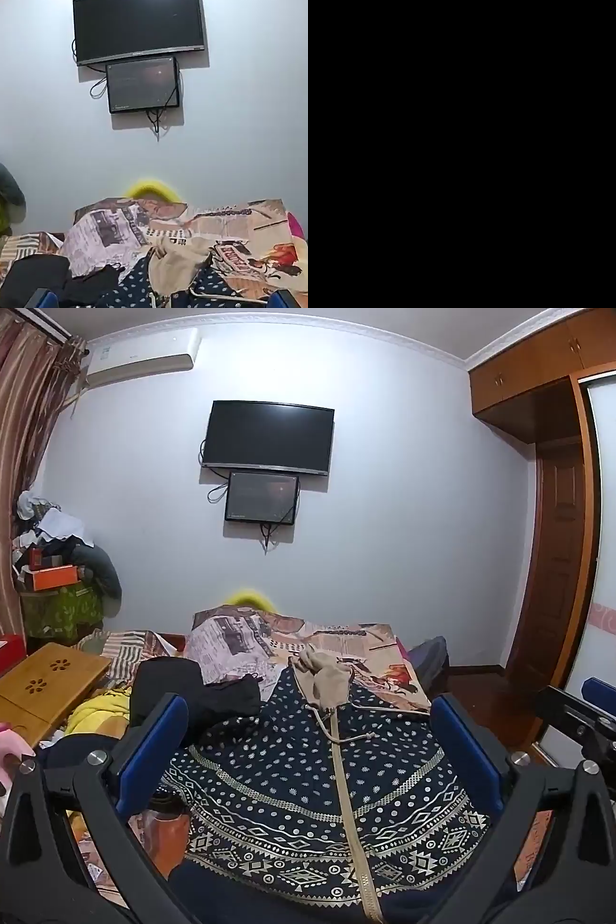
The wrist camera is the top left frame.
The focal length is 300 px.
The depth of point [288, 96] is 1.6 meters.
distance from point [249, 92] to point [207, 196] is roughly 0.7 meters
The estimated depth of point [294, 94] from the camera is 1.6 meters.
